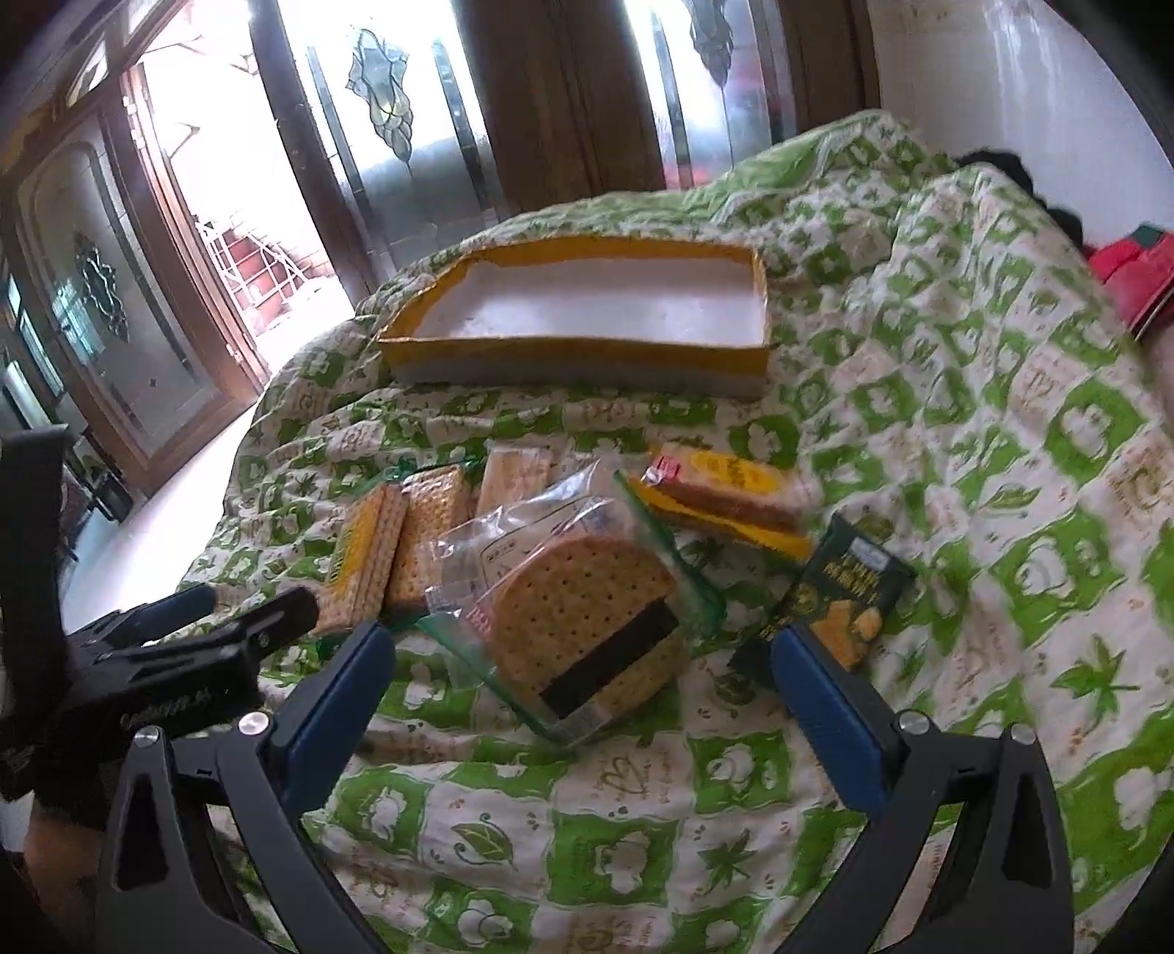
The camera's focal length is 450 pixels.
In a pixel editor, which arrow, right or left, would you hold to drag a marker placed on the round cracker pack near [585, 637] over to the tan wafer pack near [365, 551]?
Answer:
Left
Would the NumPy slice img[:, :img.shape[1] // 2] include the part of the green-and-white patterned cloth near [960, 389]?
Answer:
No
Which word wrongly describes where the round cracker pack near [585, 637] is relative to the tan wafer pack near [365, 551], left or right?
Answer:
Left
